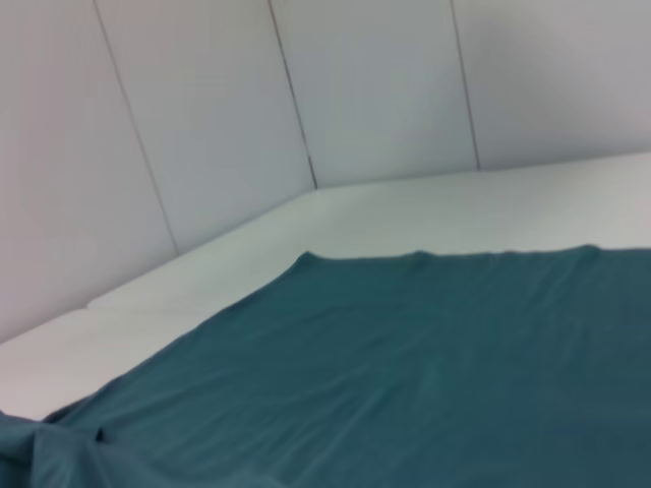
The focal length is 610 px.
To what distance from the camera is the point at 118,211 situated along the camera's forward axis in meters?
1.02

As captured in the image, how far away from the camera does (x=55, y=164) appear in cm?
93.4

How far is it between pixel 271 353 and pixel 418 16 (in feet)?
2.35

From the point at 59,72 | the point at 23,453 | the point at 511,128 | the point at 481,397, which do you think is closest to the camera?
the point at 481,397

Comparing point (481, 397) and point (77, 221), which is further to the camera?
point (77, 221)

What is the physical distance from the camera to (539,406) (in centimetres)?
39.4

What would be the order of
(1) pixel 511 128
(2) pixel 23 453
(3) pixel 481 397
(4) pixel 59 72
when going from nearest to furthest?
(3) pixel 481 397
(2) pixel 23 453
(4) pixel 59 72
(1) pixel 511 128

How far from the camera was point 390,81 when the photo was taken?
114.7 cm

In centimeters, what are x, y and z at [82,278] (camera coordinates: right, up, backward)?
(-39.0, -5.0, -97.4)

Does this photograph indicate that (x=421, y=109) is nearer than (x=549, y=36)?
No

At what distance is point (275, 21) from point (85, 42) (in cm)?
41.1

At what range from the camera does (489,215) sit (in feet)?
2.77

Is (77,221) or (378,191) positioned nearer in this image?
(77,221)

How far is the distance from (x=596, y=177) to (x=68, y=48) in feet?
2.63

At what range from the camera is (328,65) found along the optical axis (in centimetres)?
121.0

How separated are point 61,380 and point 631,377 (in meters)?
0.56

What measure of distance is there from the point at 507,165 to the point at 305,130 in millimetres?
438

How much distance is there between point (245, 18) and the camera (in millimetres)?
1189

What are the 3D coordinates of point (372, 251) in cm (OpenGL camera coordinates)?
(5.5, -0.7, -82.2)

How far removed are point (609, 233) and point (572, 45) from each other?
41.4cm

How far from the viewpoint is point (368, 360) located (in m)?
0.52

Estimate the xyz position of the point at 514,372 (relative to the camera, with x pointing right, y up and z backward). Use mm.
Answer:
(130, -90, -441)

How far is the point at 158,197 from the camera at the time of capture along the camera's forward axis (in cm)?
107.0
